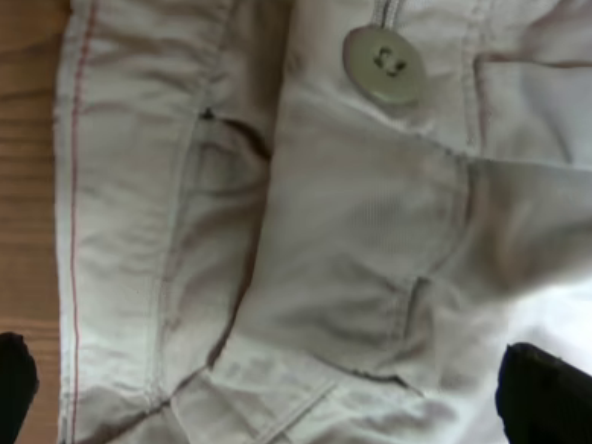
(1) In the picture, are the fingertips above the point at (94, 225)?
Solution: No.
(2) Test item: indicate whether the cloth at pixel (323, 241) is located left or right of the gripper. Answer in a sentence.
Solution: Measured against the claw, the cloth at pixel (323, 241) lies right.
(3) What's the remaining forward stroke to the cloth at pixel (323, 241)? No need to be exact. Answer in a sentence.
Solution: The approach-axis offset between the TCP and the cloth at pixel (323, 241) is 6 centimetres.
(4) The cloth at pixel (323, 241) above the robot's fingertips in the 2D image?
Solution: Yes.
